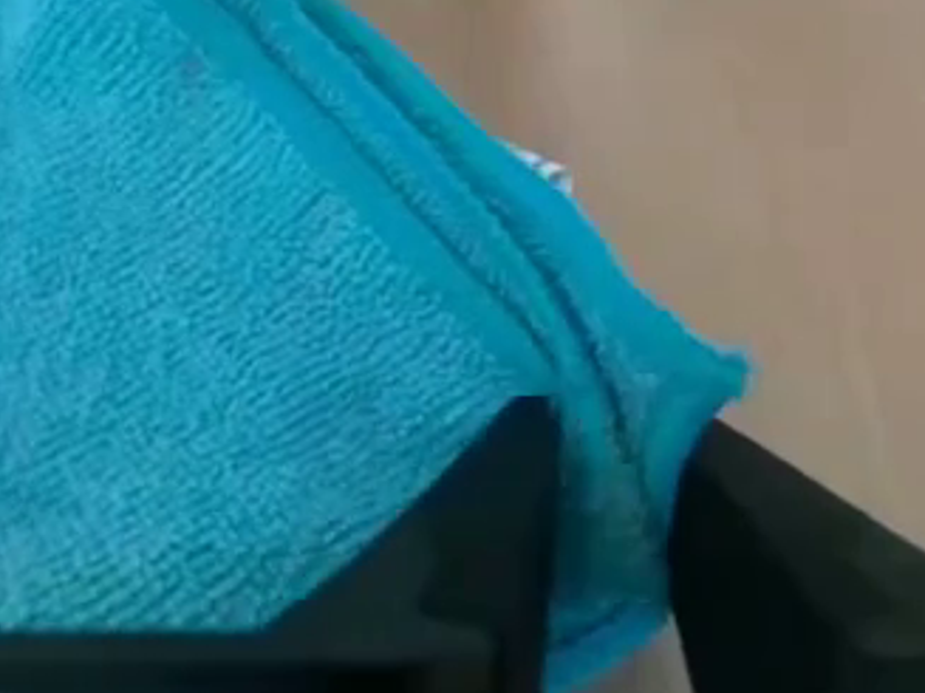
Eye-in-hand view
Operator: Teleop check — nudging the hand 37 mm forward, would it still be short of the teal-blue microfiber towel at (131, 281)? Yes or no?
Robot: no
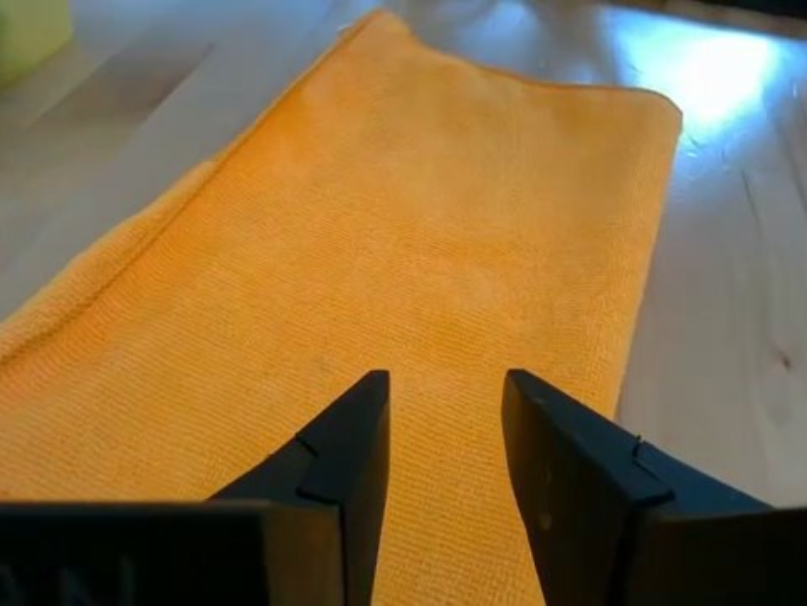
Operator: Teleop check — nudging the hand 270 mm forward, would it still be short of the yellow towel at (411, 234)? Yes or no?
Robot: no
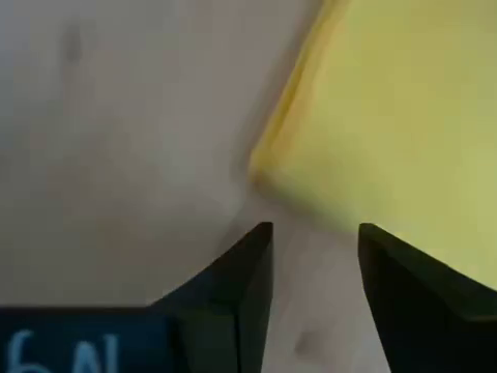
Operator: Teleop check — nudging the hand 100 mm forward, would it still be short of the yellow microfiber towel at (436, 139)? Yes or no?
Robot: no
